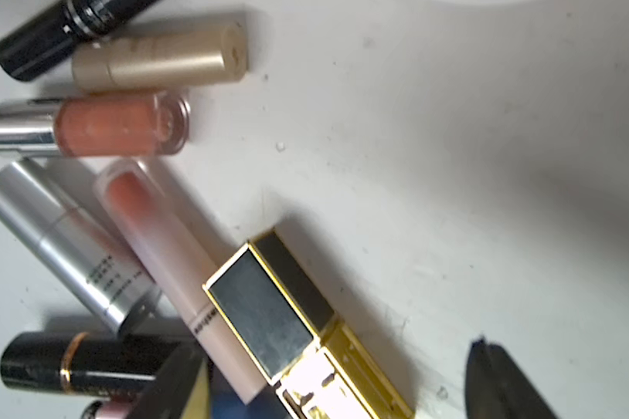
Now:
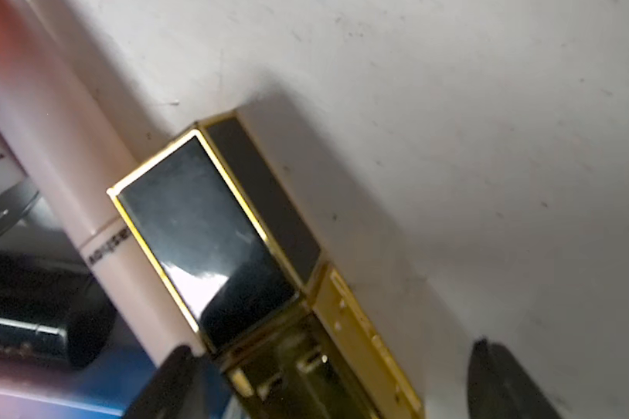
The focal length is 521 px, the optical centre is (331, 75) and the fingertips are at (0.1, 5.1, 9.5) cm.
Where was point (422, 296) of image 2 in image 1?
[402, 339]
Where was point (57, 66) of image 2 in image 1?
[167, 213]
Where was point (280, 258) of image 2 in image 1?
[303, 317]
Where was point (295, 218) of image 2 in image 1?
[315, 292]
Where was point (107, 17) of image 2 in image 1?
[194, 178]
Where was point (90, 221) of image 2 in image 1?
[193, 306]
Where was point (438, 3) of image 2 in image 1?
[387, 145]
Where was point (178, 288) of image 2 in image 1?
[246, 342]
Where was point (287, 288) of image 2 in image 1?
[309, 336]
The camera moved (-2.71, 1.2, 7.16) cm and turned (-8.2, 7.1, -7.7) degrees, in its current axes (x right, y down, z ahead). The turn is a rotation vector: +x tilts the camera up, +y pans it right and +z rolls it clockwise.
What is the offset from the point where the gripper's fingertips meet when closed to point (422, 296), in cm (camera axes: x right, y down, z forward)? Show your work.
Same point in image 1: (402, 339)
Lens distortion: small
Without the rotation = (402, 339) rotated by (8.2, -7.1, 7.7) degrees = (306, 253)
Disparity in x = 306 − 422 = -116 px
Pixels from centre = 306 − 331 = -25 px
Depth = (focal length × move right − pixels from centre × move ahead) ÷ disparity = (521 × (-2.71) − (-25) × 7.16) ÷ (-116) = (-1411.91 − (-179)) ÷ (-116) = -1232.91 ÷ (-116) = 10.6 cm
Right of the camera ≈ 1.8 cm
Down from the camera ≈ 4.2 cm
From the fingertips = (right, down, depth) − fingertips = (1.8, 4.2, 10.6) − (0.1, 5.1, 9.5) = (1.7, -0.9, 1.1) cm
Between the fingers? maybe
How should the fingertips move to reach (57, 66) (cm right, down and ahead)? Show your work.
Same point in image 1: (167, 213)
Lens distortion: small, but non-square pixels can throw off triangulation
Depth by eye ≈ 11.1 cm
Right of the camera = (x − centre x) × depth ÷ focal length = (57 − 331) × 11.1 ÷ 521 = -5.8 cm
Down from the camera = (y − centre y) × depth ÷ focal length = (66 − 75) × 11.1 ÷ 521 = -0.2 cm
From the fingertips = (right, down, depth) − fingertips = (-5.8, -0.2, 11.1) − (0.1, 5.1, 9.5) = (-5.9, -5.3, 1.6) cm
Between the fingers? no
